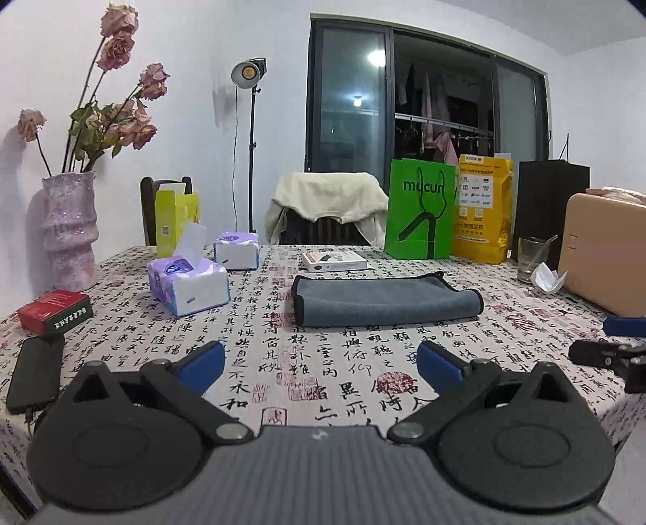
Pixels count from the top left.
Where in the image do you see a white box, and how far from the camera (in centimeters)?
column 334, row 261, 66.3 cm
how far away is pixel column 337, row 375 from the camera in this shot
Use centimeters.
30.2 cm
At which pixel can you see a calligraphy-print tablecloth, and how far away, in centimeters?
column 315, row 364, 32.2 cm
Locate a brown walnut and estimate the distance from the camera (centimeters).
I don't see any brown walnut in this image.
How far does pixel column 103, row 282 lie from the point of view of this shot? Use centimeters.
53.0 cm
